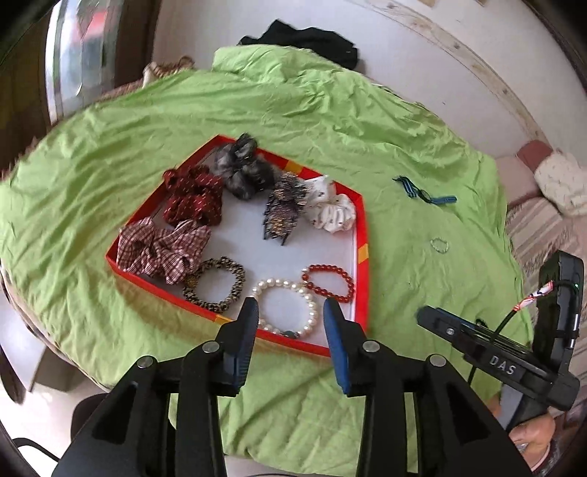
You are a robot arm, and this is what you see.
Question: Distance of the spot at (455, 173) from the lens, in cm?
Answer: 55.9 centimeters.

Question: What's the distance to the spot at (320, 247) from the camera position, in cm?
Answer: 28.5 centimeters.

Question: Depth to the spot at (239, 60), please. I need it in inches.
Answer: 19.8 inches.

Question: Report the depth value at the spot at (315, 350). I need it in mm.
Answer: 190 millimeters.

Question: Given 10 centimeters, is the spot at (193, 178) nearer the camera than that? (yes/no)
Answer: No.

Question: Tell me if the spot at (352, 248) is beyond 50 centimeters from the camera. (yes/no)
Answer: No.

